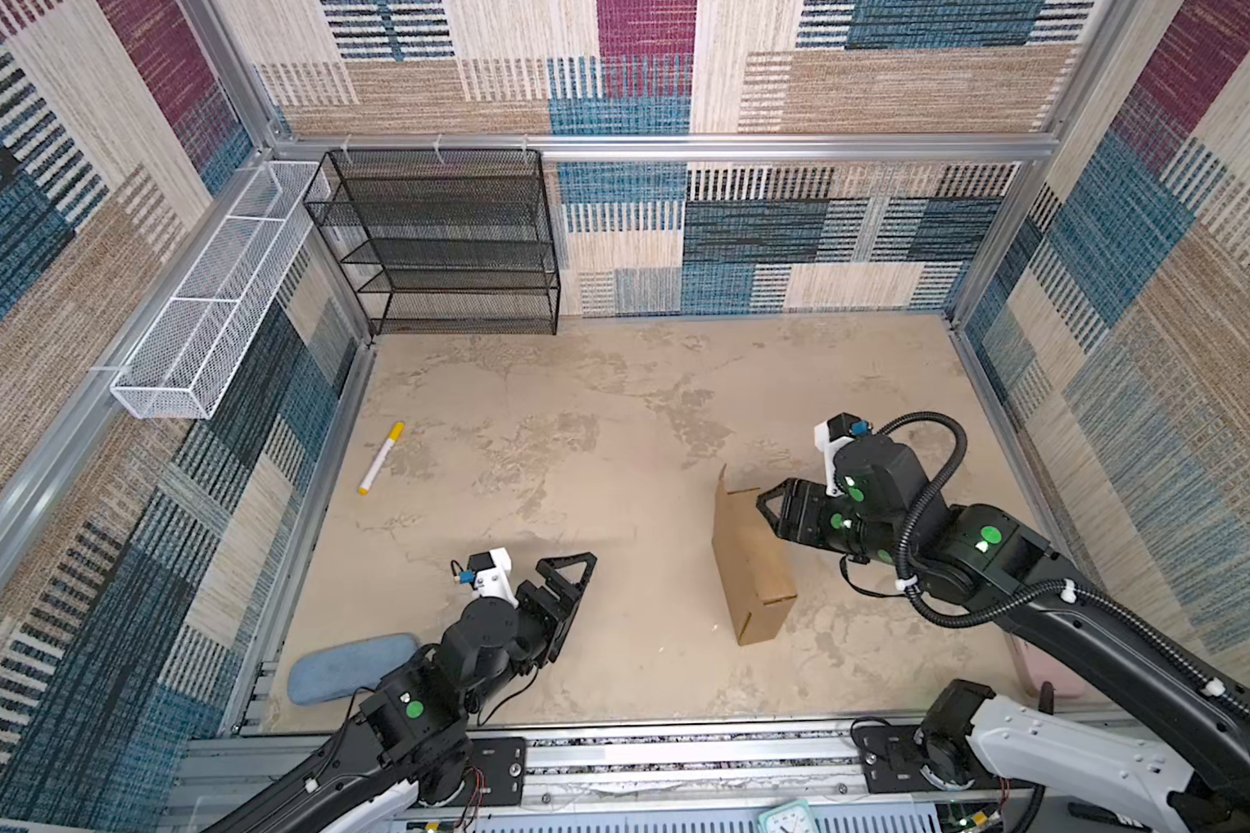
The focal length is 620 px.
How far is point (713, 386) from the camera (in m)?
1.127
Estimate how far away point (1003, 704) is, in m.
0.643
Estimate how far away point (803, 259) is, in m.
1.200
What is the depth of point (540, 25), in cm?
84.2
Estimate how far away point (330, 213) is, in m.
0.930
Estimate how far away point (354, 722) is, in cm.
57.3
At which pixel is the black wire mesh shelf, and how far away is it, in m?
(434, 240), 1.126 m
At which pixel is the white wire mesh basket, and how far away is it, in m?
(188, 358), 0.718 m
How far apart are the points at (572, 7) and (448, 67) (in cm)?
19.8
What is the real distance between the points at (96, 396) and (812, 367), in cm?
102.7
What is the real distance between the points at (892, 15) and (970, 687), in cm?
85.4
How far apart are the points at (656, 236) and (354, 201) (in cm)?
51.6
